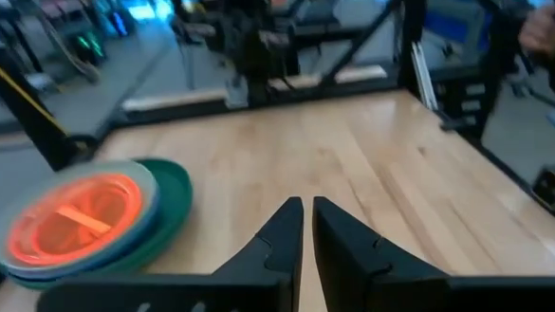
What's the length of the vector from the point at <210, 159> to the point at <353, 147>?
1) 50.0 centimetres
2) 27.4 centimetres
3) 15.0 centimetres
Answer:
2
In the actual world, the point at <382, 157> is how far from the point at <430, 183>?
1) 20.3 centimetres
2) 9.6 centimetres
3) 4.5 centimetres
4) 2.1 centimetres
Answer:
2
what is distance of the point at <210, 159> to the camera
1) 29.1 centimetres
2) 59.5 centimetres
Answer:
2
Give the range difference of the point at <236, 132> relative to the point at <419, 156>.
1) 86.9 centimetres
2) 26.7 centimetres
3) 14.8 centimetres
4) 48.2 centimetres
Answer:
3
